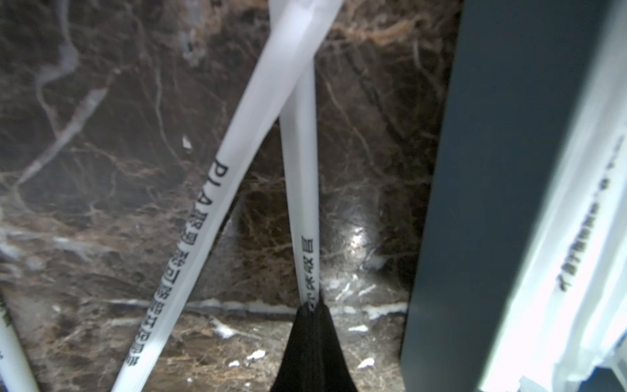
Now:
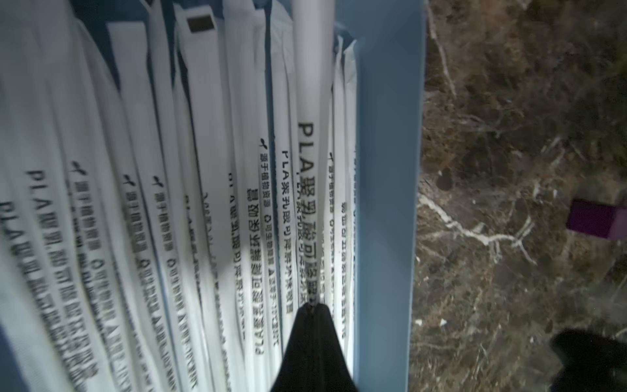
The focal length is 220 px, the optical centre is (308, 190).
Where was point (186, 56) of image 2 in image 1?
out of view
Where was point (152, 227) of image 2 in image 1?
out of view
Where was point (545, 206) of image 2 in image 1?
out of view
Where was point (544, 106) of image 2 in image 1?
out of view
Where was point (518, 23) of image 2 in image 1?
out of view
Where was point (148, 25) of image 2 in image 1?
out of view
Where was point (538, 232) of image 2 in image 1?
out of view
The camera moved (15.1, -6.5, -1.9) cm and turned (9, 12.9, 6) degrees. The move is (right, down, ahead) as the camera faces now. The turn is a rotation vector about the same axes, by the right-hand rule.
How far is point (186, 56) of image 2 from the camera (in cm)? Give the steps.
In image 1: out of view, so can't triangulate
Depth by eye ~ 9.6 cm
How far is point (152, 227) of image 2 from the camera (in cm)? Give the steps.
In image 1: out of view, so can't triangulate
Depth by eye ~ 10.3 cm
